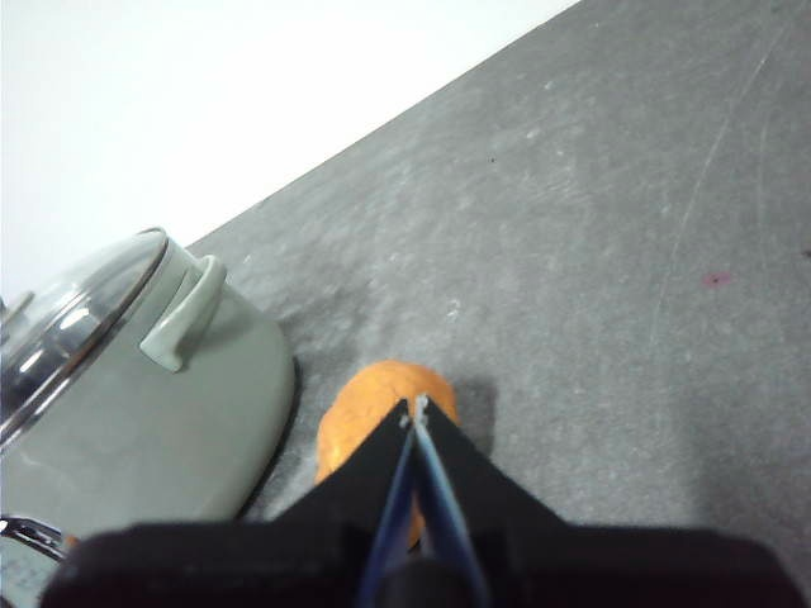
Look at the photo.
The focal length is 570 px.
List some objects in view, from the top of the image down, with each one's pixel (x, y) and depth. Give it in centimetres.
gray pot: [140, 385], 30.1 cm
orange fruit: [363, 403], 25.9 cm

